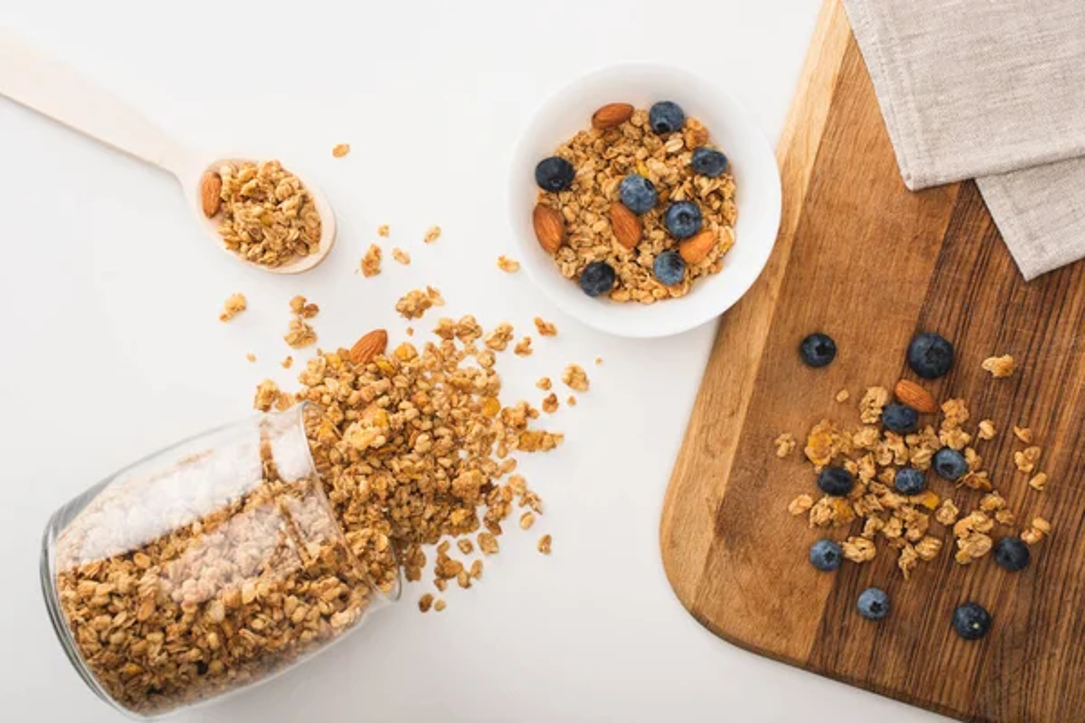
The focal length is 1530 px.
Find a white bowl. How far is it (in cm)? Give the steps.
Pixel: (724, 138)
Edge pixels: (579, 80), (727, 308)
Span in the image = √((727 − 579)² + (308 − 80)²) = 272 px
Real span ≈ 12.4 cm
Depth = focal length × real span / span in the image = 1530 × 12.4 / 272 = 69.8 cm
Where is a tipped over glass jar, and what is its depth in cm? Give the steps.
Pixel: (205, 568)
Edge pixels: (56, 633), (331, 510)
Span in the image = √((331 − 56)² + (633 − 510)²) = 301 px
Real span ≈ 12.6 cm
Depth = focal length × real span / span in the image = 1530 × 12.6 / 301 = 64.0 cm
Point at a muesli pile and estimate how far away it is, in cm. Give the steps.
Pixel: (422, 445)
Edge pixels: (371, 333), (480, 575)
Span in the image = √((480 − 371)² + (575 − 333)²) = 265 px
Real span ≈ 12.4 cm
Depth = focal length × real span / span in the image = 1530 × 12.4 / 265 = 71.6 cm
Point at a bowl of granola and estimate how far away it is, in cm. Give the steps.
Pixel: (644, 199)
Edge pixels: (554, 98), (731, 304)
Span in the image = √((731 − 554)² + (304 − 98)²) = 272 px
Real span ≈ 12.5 cm
Depth = focal length × real span / span in the image = 1530 × 12.5 / 272 = 70.3 cm
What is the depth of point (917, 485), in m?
0.712
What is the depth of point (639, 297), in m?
0.705
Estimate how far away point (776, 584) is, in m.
0.725
